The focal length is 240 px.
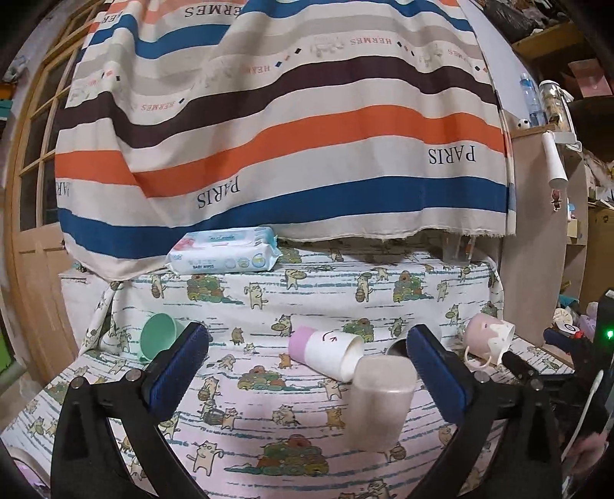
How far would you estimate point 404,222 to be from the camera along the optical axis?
39.9 centimetres

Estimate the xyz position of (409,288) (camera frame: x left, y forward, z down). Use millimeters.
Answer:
(-211, 448, 64)

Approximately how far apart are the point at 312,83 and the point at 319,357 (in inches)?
19.71

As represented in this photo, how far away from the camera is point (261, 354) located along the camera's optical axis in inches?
16.03

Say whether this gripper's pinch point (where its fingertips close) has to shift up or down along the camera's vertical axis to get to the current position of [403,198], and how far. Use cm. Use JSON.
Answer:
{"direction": "up", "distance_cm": 13.9}

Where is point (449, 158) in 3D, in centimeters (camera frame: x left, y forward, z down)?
(-31.1, 41.1, -21.3)

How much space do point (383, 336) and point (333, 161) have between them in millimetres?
373

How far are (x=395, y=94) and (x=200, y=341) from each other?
488mm

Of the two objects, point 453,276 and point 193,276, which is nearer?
point 193,276

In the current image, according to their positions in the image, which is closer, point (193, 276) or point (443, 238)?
point (193, 276)

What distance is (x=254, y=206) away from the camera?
1.550 feet

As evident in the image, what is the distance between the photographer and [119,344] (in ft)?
1.185

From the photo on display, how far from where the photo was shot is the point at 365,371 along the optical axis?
0.214m

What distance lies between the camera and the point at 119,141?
318mm

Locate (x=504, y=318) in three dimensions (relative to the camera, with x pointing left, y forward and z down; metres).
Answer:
(-0.522, 0.441, 0.162)

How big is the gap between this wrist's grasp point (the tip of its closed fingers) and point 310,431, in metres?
0.211

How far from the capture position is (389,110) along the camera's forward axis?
0.360 meters

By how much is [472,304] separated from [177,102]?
84.3 cm

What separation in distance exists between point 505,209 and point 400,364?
46.9 centimetres

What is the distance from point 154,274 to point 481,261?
2.481 ft

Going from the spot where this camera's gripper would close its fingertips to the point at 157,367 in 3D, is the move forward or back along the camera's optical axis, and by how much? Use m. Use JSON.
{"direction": "back", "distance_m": 0.062}

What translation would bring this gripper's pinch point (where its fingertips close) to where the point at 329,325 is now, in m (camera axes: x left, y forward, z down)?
(-0.047, 0.314, 0.099)

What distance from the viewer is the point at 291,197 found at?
17.82 inches

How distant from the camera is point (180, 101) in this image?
0.374 metres

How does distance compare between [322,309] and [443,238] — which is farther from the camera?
[443,238]
